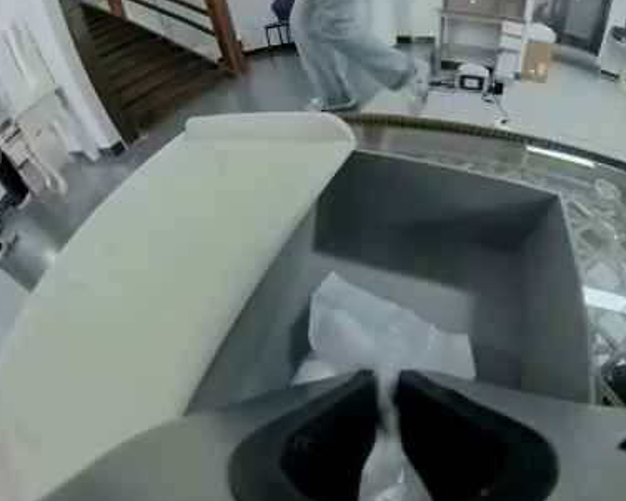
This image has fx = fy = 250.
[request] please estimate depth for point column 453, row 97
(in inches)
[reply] About 65 inches.
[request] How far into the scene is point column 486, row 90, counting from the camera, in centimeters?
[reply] Estimated at 161 centimeters.
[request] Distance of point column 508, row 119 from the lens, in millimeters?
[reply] Estimated at 1344 millimeters.
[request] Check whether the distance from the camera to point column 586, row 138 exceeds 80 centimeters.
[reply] yes
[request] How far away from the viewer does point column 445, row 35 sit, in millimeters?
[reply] Its depth is about 1794 millimeters.
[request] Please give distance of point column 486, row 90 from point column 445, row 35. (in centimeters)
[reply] Somewhere around 80 centimeters.
